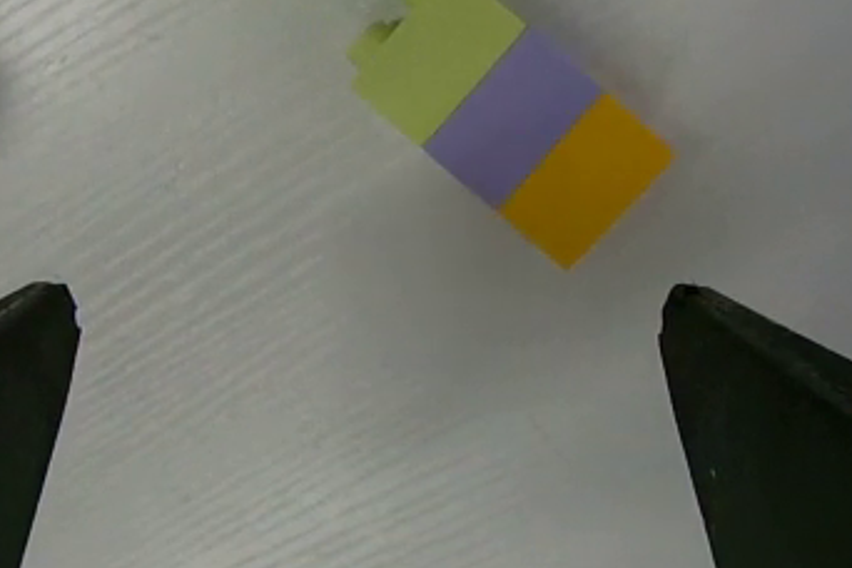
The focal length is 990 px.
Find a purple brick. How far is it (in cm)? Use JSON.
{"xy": [534, 93], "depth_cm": 18.7}
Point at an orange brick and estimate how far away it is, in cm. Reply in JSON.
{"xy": [606, 160], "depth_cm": 18.8}
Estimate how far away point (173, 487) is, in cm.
24.4
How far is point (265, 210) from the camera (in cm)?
22.9
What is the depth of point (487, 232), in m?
0.23
